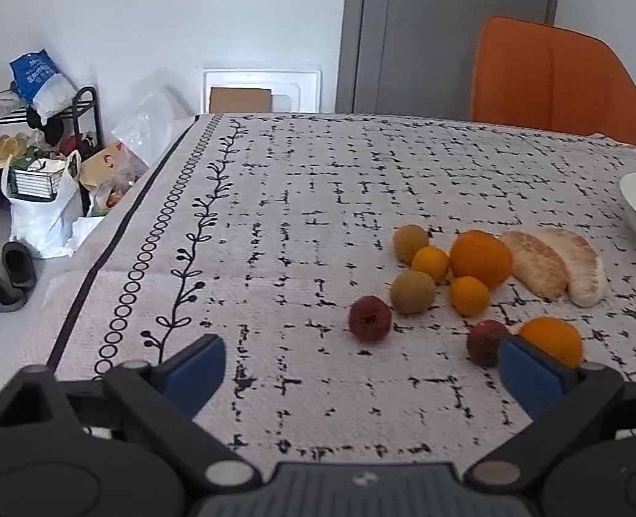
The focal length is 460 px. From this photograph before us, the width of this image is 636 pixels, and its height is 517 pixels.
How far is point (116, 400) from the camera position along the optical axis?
83 mm

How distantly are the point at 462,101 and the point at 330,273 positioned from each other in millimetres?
1700

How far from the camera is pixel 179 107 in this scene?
1617 millimetres

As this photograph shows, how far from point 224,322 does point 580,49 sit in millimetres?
977

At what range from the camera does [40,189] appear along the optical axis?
141.2 centimetres

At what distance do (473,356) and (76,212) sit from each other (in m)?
1.631

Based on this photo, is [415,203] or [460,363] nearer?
[460,363]

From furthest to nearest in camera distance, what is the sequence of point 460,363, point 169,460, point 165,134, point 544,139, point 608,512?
1. point 165,134
2. point 544,139
3. point 460,363
4. point 169,460
5. point 608,512

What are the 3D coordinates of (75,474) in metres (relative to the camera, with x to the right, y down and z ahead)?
(-0.037, 0.033, 0.057)

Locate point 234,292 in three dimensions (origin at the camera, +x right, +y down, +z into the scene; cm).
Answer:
(-5.1, 2.1, 27.7)

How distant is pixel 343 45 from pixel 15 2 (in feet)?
4.744

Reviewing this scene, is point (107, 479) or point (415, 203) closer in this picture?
point (107, 479)

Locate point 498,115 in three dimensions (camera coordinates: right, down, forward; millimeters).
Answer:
(329, -262, 764)

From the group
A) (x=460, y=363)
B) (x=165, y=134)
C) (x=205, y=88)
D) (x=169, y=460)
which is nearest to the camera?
(x=169, y=460)

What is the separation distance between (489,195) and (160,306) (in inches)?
11.67

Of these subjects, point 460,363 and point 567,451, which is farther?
point 460,363

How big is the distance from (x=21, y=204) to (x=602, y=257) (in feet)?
5.745

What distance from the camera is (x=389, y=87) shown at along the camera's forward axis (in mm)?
1721

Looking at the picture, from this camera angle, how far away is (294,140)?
1.642 feet

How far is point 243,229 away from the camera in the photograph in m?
0.335

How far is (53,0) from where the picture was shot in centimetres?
142.5

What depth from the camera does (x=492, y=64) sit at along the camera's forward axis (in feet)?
2.443

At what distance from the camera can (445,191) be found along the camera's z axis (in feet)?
1.313
